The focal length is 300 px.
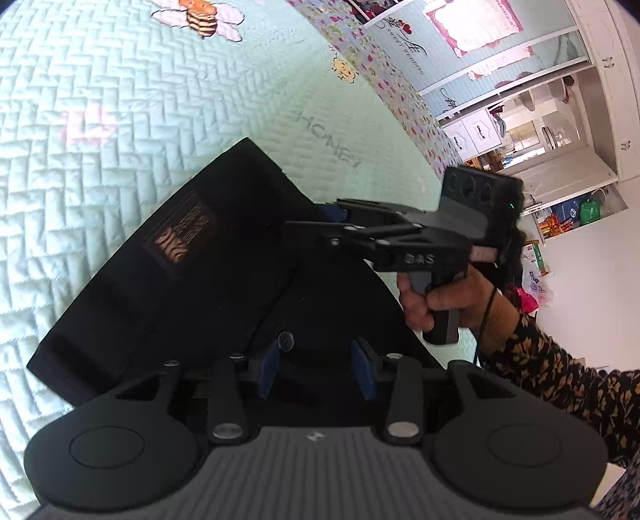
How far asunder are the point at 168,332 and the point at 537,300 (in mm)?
2396

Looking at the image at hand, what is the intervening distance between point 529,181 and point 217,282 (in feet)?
11.024

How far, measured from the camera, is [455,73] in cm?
168.9

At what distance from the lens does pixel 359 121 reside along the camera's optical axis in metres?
0.516

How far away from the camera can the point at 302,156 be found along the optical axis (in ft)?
1.139

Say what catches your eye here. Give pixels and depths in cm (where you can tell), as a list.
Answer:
- black garment (180, 256)
- quilted bed (100, 120): 16.5 cm

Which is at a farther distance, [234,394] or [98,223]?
[98,223]

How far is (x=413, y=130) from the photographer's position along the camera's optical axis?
2.739 feet

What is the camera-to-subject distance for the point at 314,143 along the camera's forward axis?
0.377 meters

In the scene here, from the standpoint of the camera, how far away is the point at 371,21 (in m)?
1.541

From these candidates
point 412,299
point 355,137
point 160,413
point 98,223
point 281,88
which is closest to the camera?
point 160,413

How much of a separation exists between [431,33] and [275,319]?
231.3 cm

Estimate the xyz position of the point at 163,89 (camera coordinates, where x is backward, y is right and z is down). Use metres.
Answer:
(-0.215, -0.142, -0.171)

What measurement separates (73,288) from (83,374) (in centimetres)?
5.5

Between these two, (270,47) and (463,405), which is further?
(270,47)

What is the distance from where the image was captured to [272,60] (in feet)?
1.194

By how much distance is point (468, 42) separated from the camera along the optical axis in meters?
1.443

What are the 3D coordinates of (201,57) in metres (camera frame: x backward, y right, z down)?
(-0.258, -0.129, -0.245)
